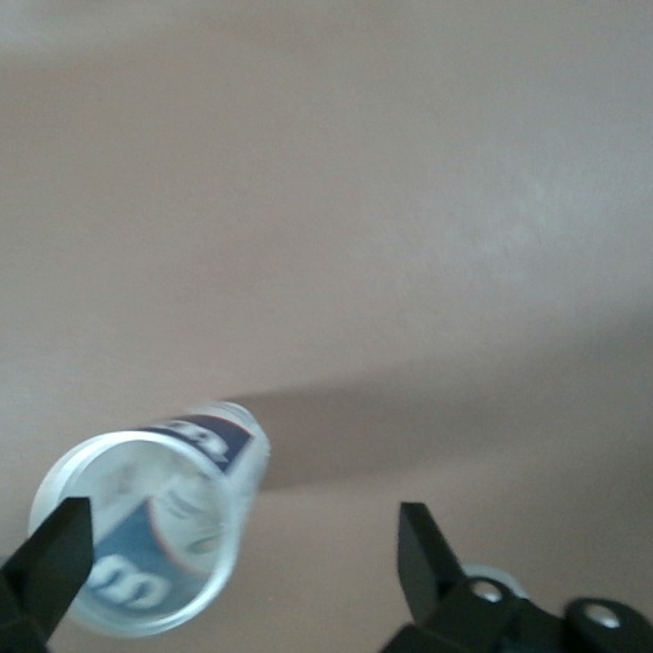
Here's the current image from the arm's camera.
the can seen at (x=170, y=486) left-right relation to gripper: left
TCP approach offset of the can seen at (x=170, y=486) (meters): 0.062
